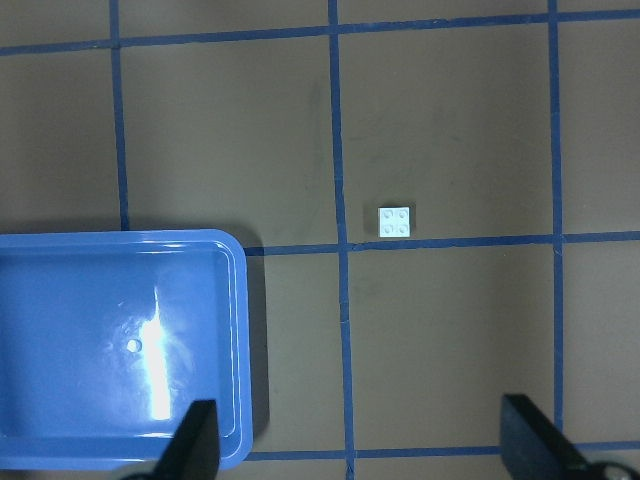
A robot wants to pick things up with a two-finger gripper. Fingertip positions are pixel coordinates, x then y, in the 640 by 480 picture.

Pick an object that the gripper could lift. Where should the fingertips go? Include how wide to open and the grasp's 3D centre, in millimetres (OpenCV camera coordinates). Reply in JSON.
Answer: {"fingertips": [[369, 222], [417, 221]], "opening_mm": 53, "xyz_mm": [79, -20, 513]}

